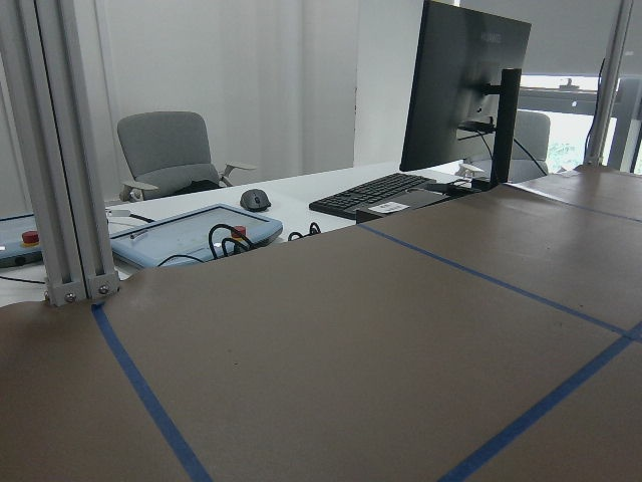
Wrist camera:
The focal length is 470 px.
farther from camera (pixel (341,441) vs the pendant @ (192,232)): pendant @ (192,232)
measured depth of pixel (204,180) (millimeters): 2191
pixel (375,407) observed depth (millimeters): 355
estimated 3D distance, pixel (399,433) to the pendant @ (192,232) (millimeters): 677
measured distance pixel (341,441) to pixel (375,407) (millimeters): 44
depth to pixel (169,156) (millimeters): 2077
